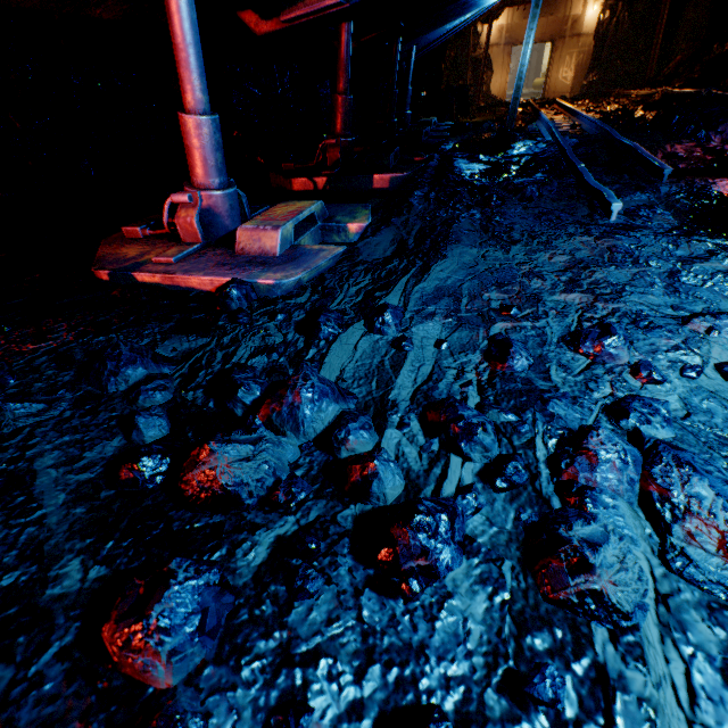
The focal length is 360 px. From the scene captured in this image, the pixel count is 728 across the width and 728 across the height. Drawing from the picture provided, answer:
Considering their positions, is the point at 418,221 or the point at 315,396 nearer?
the point at 315,396

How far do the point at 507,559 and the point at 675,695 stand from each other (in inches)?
14.4

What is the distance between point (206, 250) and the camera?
8.70 ft

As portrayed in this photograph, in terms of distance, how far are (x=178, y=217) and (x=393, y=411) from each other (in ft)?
7.54

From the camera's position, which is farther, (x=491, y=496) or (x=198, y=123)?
(x=198, y=123)

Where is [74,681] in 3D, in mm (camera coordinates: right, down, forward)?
(-575, 632, 723)

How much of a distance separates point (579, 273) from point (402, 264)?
112 cm

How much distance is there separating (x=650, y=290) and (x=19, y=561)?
292 cm

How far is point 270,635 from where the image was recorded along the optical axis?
0.80 meters

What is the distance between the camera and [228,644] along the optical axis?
784mm

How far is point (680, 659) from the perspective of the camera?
2.55 ft

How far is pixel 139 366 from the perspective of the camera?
5.25 feet

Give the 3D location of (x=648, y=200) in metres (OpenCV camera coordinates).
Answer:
(2.78, -1.59, 3.54)

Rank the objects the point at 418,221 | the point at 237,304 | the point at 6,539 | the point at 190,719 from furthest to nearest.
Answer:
the point at 418,221 > the point at 237,304 > the point at 6,539 > the point at 190,719

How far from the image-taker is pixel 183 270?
2.38 metres

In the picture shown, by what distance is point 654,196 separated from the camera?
3.61m

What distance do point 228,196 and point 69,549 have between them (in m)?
2.52

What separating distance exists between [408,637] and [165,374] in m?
1.40

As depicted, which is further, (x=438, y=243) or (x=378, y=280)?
(x=438, y=243)

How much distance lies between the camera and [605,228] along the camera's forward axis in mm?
2896

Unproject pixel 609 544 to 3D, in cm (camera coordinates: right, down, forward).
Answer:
(63, 46, 93)

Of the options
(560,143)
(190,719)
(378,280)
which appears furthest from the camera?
(560,143)

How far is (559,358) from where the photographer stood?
1.63 meters
